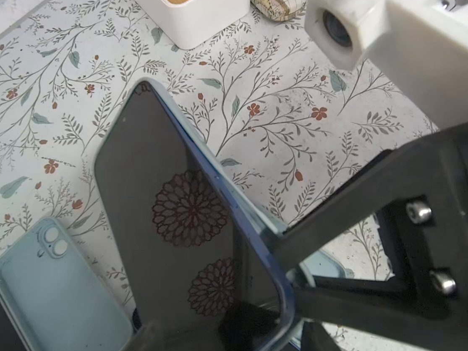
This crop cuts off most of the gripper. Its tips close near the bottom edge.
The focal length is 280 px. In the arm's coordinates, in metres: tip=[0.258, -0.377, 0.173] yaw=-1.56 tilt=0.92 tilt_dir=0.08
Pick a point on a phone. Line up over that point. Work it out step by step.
Phone: at (209, 284)
Spot straight below the gripper: (233, 337)
Gap right in the picture ~ -0.011 m
Gap up in the picture ~ 0.018 m
Picture right, in the arm's axes = (cos(yaw), sin(yaw)) = (cos(-1.56), sin(-1.56)) = (0.011, -1.000)
Picture up, in the arm's axes = (-sin(yaw), cos(yaw)) = (1.000, 0.011)
Move = gap right * picture right + gap up * picture up = -0.011 * (0.011, -1.000) + 0.018 * (1.000, 0.011) = (0.018, 0.011) m
Goal = tip + move = (0.258, -0.377) + (0.018, 0.011) = (0.276, -0.366) m
Length of the move = sqrt(0.018**2 + 0.011**2) = 0.021 m
Lined up before moving (within 0.02 m)? 0.021 >= 0.02, so no
